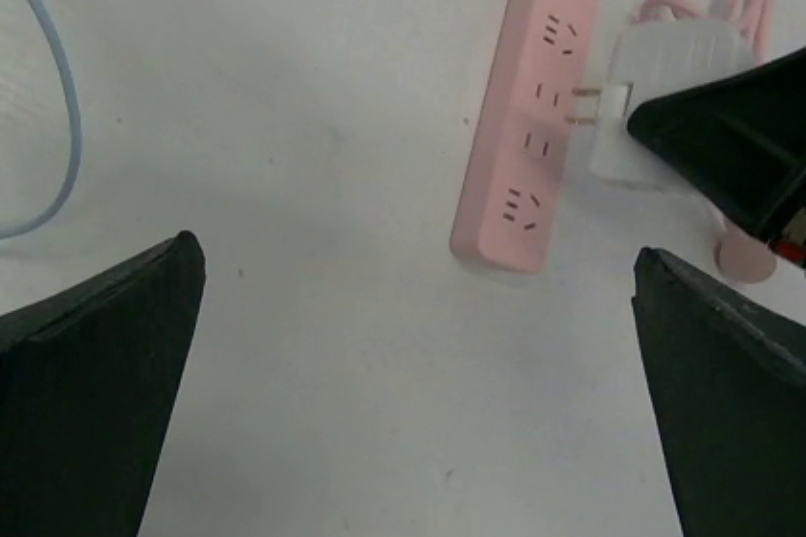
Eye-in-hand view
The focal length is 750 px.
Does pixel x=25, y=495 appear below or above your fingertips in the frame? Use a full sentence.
In the frame, pixel x=25, y=495 is below the fingertips.

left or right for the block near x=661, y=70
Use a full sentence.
The lateral correction needed for the block near x=661, y=70 is to the right.

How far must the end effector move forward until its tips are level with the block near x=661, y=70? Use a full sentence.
Counting only the direction the gripper points, the block near x=661, y=70 is ahead of the jaw tips by 12.9 cm.

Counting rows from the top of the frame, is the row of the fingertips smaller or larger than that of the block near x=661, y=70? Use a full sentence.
The row number is larger for the fingertips.

